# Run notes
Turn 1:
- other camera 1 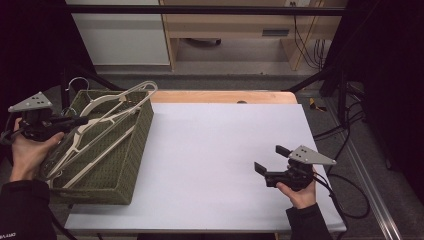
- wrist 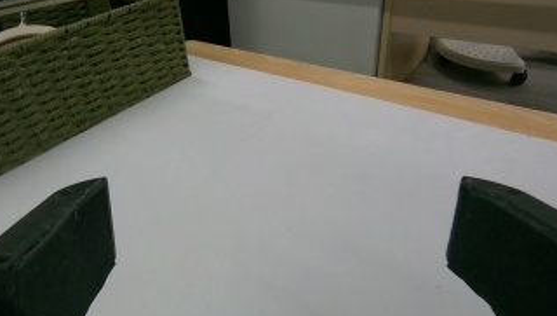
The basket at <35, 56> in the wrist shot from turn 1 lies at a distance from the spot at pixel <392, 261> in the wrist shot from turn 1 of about 395 mm.
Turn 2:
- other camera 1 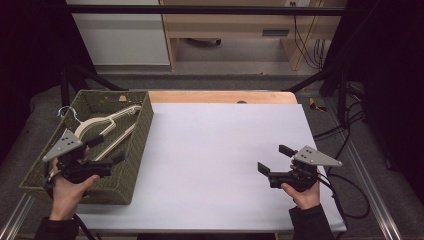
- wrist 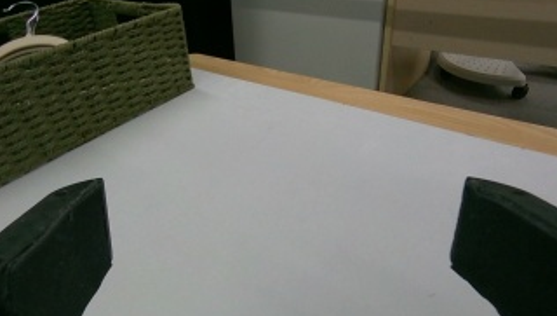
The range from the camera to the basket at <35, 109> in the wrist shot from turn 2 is 397 mm.
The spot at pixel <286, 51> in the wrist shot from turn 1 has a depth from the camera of 1721 mm.
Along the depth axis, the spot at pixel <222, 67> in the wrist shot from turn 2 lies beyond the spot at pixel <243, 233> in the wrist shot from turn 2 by 358 mm.
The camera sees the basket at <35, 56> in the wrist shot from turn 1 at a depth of 379 mm.
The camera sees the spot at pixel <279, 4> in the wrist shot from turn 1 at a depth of 1617 mm.
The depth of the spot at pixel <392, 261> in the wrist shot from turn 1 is 275 mm.
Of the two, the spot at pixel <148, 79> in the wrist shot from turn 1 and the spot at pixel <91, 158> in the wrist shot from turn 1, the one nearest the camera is the spot at pixel <91, 158> in the wrist shot from turn 1.
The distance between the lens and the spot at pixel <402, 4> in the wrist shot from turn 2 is 1420 mm.
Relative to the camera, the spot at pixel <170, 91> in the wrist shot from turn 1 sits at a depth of 522 mm.
